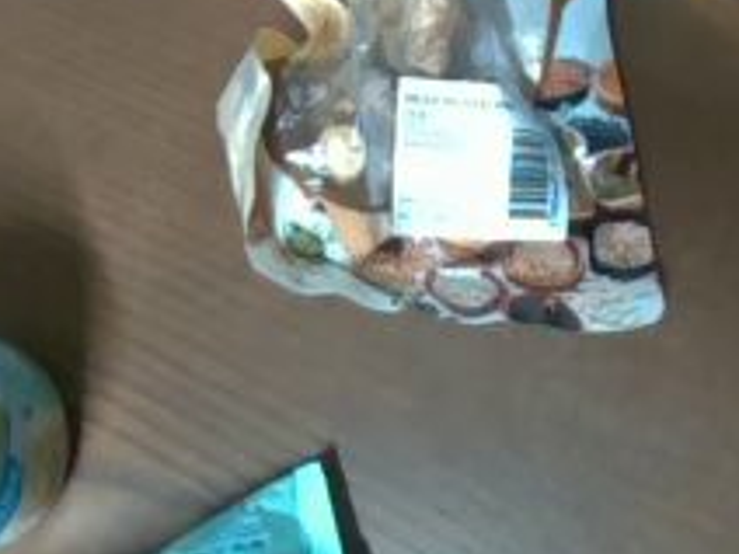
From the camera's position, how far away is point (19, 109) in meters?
0.36

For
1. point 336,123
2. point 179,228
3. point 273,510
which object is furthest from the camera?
point 179,228

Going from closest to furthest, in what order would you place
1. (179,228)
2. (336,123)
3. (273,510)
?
(336,123), (273,510), (179,228)

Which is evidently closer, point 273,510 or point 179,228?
point 273,510

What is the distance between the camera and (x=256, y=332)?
33.7 cm

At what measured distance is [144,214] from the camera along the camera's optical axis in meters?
0.35

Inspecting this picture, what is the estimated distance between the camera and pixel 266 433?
0.33m

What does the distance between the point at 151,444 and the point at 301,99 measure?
4.52 inches

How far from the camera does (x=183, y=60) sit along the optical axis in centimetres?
35.3

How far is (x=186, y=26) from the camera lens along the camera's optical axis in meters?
0.35

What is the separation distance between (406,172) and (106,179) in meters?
0.10

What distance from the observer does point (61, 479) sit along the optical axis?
13.17 inches

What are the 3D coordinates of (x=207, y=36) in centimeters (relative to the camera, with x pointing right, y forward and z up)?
(-4.7, 35.3, 7.0)

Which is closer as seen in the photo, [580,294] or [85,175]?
[580,294]

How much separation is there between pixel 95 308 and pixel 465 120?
127mm

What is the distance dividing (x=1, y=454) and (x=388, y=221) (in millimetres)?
116

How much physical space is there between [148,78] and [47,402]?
10.1 cm

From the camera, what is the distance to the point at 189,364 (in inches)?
13.37

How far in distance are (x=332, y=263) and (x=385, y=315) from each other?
0.135 feet

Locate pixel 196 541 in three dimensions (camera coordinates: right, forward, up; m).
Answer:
(-0.046, 0.304, -0.071)

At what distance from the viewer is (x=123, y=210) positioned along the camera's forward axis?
350 mm

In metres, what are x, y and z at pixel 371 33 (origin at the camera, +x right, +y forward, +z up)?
(0.001, 0.298, 0.061)
